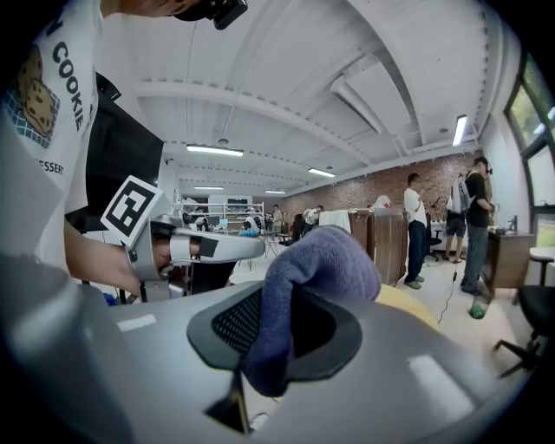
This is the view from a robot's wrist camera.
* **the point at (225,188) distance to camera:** 4.96 metres
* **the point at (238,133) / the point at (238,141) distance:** 0.32 metres
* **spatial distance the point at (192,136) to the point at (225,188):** 2.84 metres
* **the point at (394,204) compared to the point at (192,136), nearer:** The point at (192,136)
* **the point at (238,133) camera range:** 2.38 metres
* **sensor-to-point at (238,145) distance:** 2.81 metres
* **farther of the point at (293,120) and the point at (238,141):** The point at (238,141)
